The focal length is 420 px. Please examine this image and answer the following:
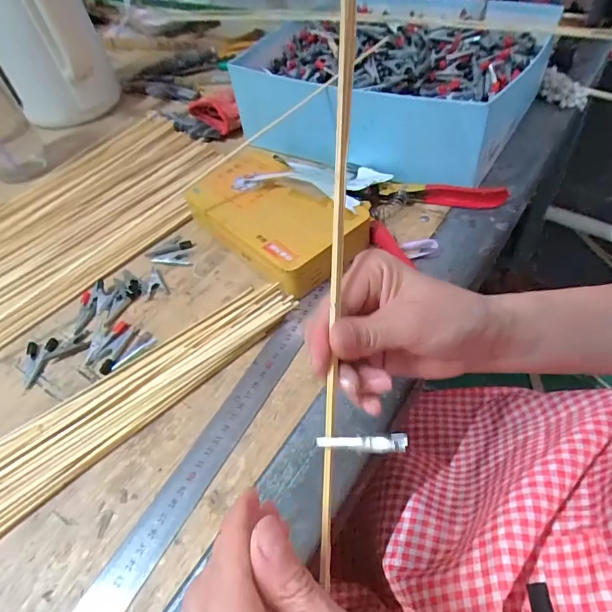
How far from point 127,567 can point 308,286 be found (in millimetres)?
243

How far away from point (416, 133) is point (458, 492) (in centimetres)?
33.8

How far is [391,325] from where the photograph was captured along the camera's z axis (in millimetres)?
215

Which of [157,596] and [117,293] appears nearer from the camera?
[157,596]

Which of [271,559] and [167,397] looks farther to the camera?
[167,397]

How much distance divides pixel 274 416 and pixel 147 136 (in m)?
0.444

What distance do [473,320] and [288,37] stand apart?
52.1 cm

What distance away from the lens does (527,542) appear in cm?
24.8

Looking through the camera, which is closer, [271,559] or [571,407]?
[271,559]

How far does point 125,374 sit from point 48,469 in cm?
8.3

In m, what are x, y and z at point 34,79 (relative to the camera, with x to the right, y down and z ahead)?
(-0.405, -0.339, 0.646)

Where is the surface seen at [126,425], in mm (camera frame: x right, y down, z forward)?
(-137, 91, 318)

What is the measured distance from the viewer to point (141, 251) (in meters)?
0.450

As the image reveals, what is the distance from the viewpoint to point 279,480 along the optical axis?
0.911ft

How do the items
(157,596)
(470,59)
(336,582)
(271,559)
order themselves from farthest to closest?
(470,59)
(336,582)
(157,596)
(271,559)

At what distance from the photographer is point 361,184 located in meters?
0.442

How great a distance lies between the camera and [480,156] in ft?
1.397

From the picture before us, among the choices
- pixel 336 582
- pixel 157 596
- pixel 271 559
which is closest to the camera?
pixel 271 559

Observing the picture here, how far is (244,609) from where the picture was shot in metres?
0.132

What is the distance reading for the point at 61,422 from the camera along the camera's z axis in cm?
31.9

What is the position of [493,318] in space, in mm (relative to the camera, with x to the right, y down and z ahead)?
(106, 7, 231)

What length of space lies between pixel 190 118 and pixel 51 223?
23.6 centimetres

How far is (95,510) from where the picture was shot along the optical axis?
282 millimetres
